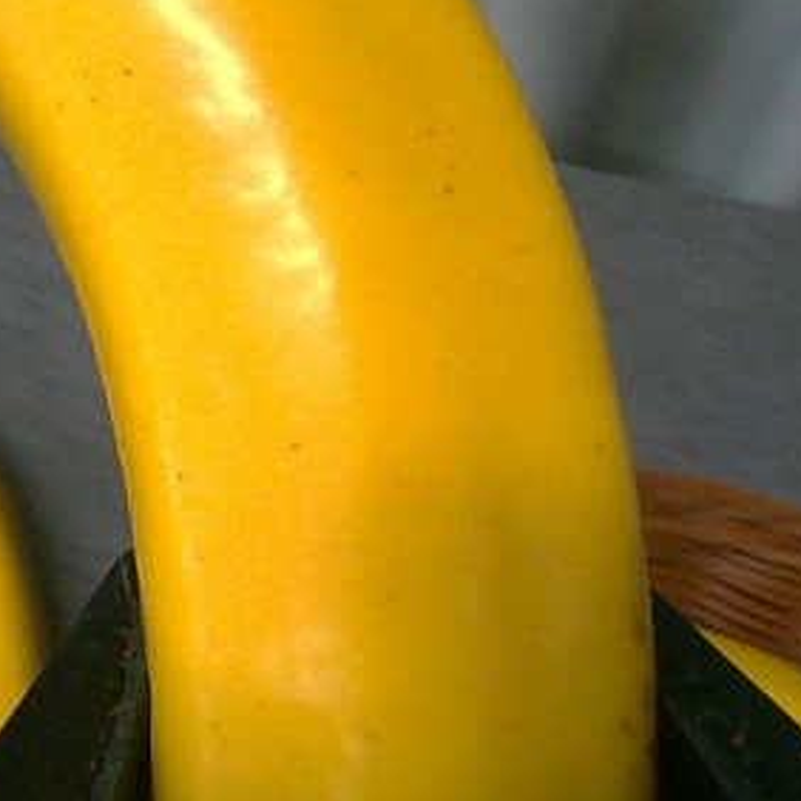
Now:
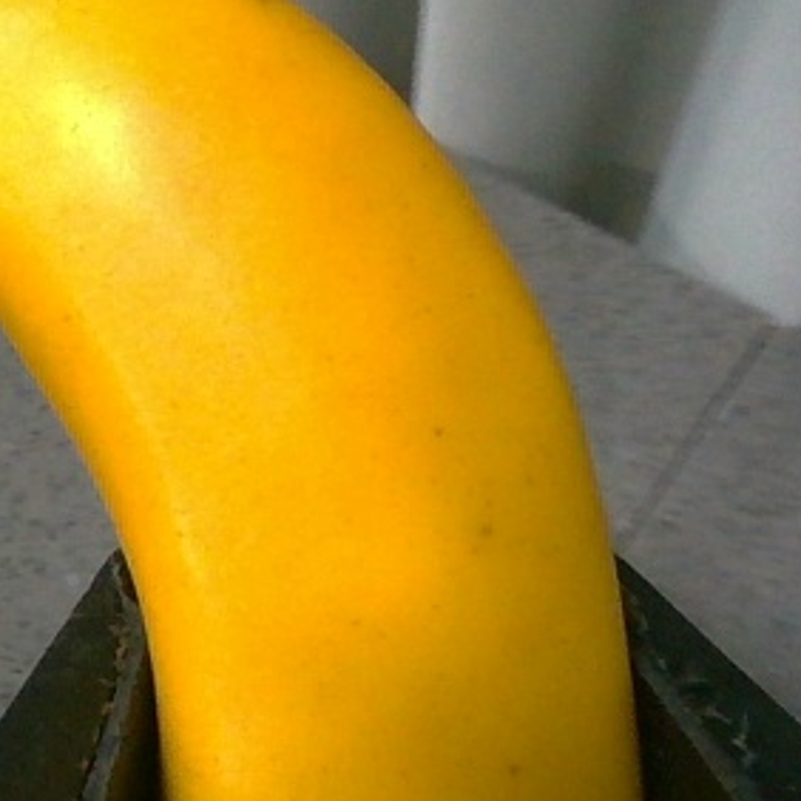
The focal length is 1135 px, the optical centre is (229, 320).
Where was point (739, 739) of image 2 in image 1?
on the gripper
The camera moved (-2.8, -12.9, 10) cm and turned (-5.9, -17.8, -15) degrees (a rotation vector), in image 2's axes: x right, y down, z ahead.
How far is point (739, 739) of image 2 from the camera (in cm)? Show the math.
Match in image 1: it moves with the camera, so can't triangulate
Depth ≈ 7.0 cm
